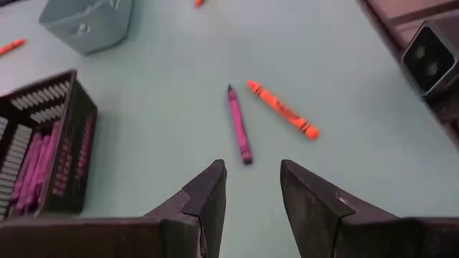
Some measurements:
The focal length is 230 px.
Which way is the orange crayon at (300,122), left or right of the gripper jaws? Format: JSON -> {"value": "right"}
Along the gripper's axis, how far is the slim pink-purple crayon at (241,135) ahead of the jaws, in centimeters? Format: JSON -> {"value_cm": 10.9}
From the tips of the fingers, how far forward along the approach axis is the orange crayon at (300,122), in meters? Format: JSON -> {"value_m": 0.105}
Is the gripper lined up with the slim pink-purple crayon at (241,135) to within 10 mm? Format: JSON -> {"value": false}
